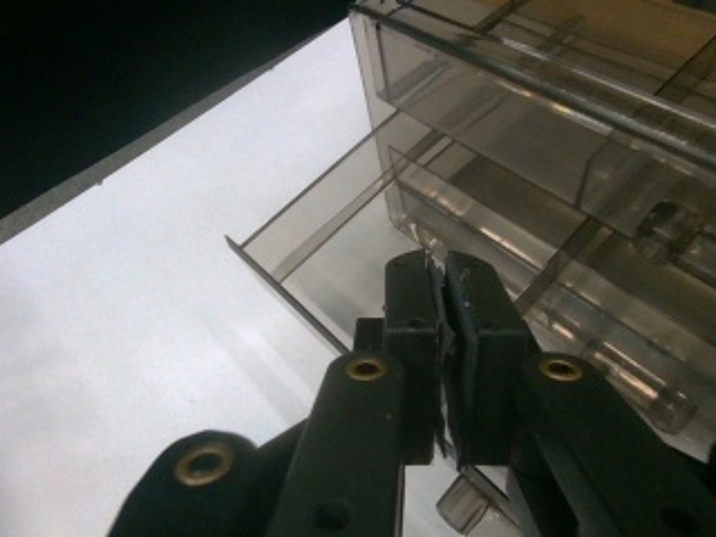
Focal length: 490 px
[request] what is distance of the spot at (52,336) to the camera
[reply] Close to 23.0 cm.
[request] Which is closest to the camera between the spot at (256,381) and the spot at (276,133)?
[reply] The spot at (256,381) is closest.
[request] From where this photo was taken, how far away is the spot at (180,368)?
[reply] About 20.8 cm.
